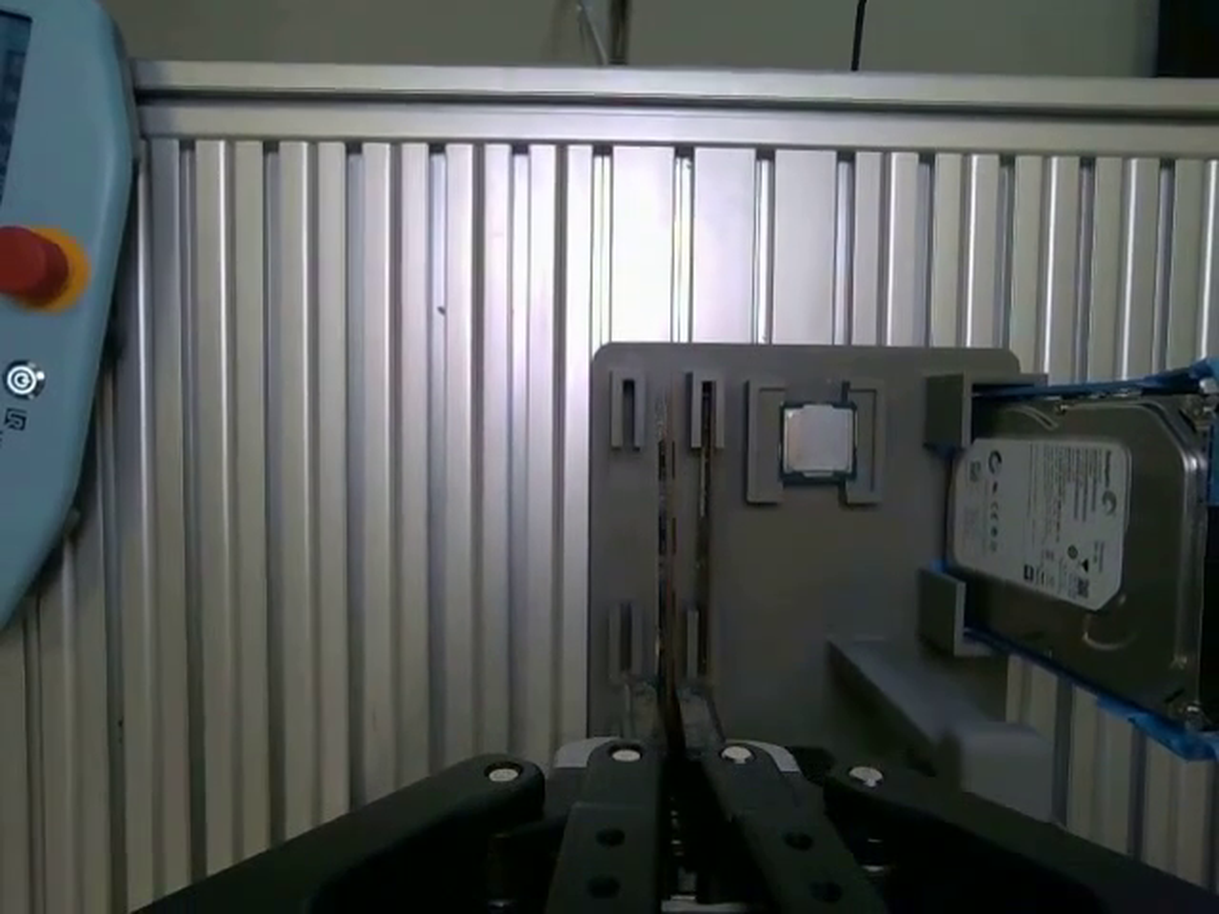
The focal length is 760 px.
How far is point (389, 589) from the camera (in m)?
0.366
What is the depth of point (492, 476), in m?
0.365
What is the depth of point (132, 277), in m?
0.356
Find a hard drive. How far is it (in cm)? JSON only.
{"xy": [1080, 513], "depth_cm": 26.2}
